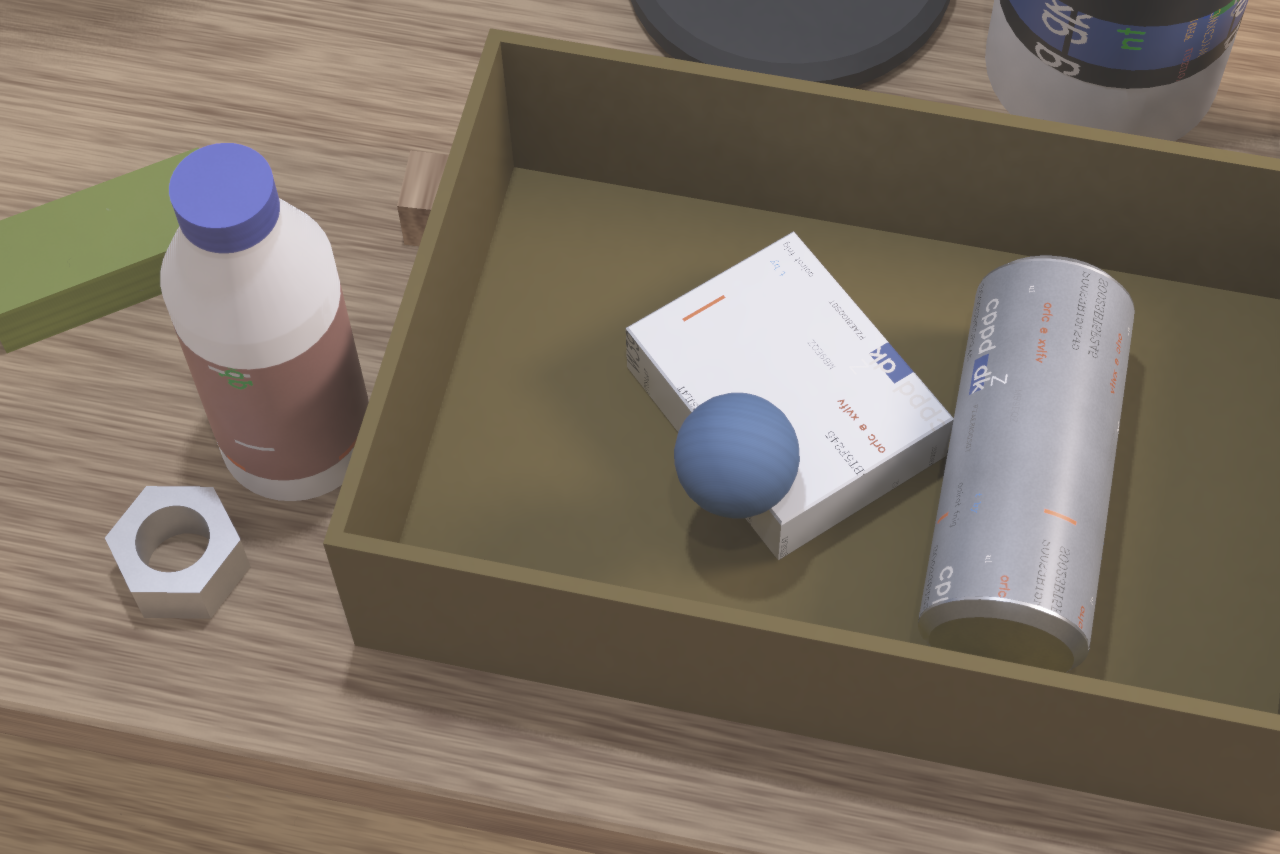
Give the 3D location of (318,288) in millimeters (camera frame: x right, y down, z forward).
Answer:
(-97, -42, 675)

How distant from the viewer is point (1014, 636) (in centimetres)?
68.4

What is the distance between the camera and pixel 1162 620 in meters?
0.729

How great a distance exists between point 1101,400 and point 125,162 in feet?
1.207

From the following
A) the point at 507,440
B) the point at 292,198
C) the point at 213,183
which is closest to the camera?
the point at 213,183

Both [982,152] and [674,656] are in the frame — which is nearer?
[674,656]

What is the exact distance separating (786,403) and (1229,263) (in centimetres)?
16.8

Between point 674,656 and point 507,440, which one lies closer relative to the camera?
point 674,656

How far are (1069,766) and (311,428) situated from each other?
0.859 ft

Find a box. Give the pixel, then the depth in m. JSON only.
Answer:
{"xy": [804, 371], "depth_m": 0.746}

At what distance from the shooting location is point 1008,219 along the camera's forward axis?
0.783 m

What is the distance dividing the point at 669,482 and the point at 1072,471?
13.8 cm

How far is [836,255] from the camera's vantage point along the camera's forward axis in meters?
0.801

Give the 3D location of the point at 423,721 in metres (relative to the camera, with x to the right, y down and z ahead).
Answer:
(-0.070, 0.095, 0.719)

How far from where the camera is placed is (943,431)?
74.0 cm

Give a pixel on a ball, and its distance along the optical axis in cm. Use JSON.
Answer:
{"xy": [737, 455], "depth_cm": 68.9}

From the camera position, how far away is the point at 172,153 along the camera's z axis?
0.831 m

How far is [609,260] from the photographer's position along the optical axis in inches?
31.54

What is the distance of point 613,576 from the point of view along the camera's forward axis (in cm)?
74.0
